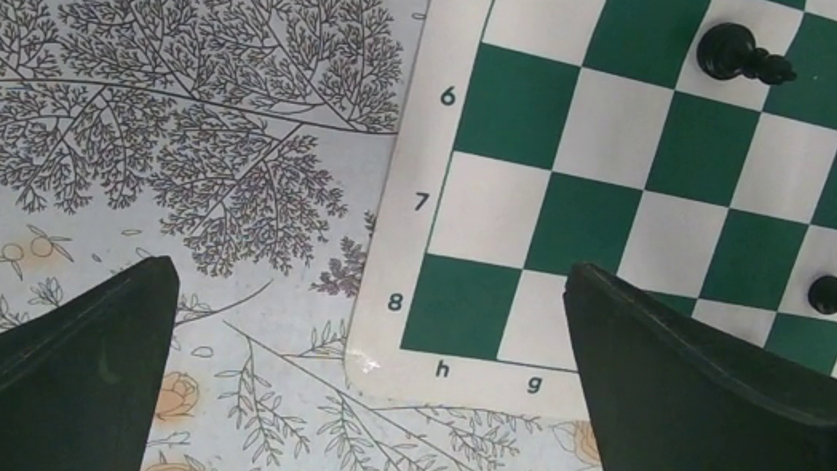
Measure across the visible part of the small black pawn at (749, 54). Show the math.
Actual span: about 2.8 cm
Opposite edges: (697, 48), (784, 58)
Span in pixels = sqrt((784 - 697)^2 + (58 - 48)^2) = 88 px
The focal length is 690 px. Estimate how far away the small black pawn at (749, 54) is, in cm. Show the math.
Distance = focal length * actual span / span in pixels = 690 * 2.8 / 88 = 22.0 cm
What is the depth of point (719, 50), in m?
0.232
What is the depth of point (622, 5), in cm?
23.0
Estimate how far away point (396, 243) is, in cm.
23.8
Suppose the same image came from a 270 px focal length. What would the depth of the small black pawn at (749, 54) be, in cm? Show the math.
Distance = focal length * actual span / span in pixels = 270 * 2.8 / 88 = 8.6 cm
